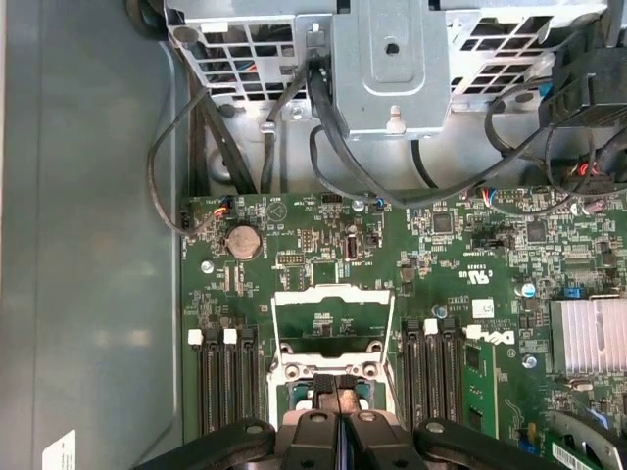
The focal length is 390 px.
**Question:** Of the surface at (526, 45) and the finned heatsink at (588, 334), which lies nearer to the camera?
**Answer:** The surface at (526, 45)

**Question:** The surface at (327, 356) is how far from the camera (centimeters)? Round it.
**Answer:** 23 centimeters

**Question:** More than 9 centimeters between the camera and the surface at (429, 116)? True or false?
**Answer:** True

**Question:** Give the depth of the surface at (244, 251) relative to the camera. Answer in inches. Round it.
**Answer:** 9 inches

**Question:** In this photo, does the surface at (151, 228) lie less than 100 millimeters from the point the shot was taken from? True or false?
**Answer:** False

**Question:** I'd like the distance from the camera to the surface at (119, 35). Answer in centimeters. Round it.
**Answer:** 18 centimeters

